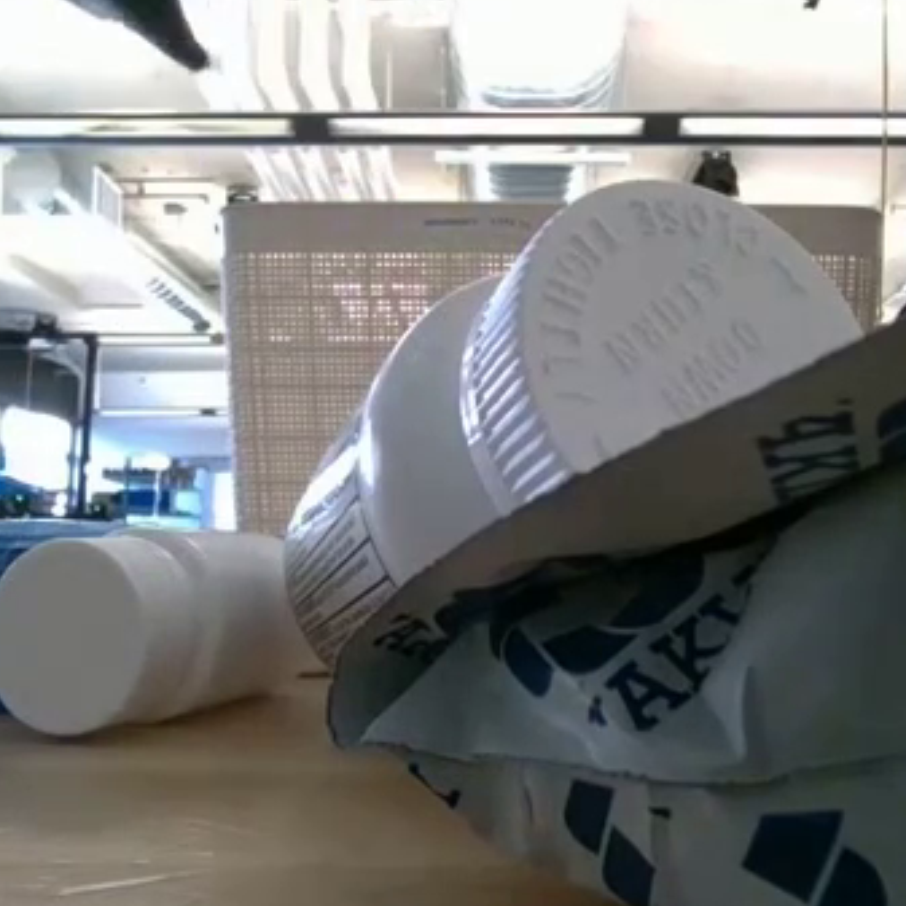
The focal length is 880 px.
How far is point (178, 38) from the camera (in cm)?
43.5
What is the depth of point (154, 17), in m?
0.434
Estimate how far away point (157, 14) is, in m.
0.435
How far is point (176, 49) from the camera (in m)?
0.434
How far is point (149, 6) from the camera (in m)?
0.435
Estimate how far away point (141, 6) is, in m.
0.433
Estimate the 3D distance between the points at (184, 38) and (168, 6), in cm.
2.0
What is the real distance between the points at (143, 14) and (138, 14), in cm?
0.3
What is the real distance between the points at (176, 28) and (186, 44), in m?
0.009
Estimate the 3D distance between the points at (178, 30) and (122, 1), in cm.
2.9
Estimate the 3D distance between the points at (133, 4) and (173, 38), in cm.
2.6
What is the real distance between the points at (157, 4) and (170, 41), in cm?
2.3
